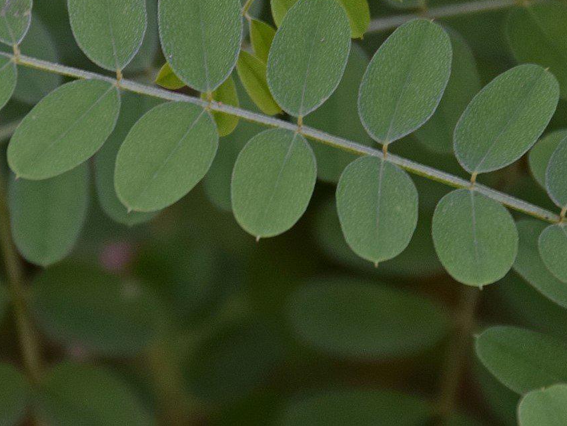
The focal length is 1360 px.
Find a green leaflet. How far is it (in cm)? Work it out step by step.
Location: (366, 319)
Edge pixels: (288, 309), (446, 328)
Size in the image = sqrt((446 - 288)^2 + (328 - 309)^2) = 159 px
Actual size ≈ 2.1 cm
Depth = focal length * actual size / size in the image = 1360 * 2.1 / 159 = 18.0 cm
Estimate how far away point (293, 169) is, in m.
0.123
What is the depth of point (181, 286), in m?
0.204
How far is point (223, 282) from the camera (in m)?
0.206
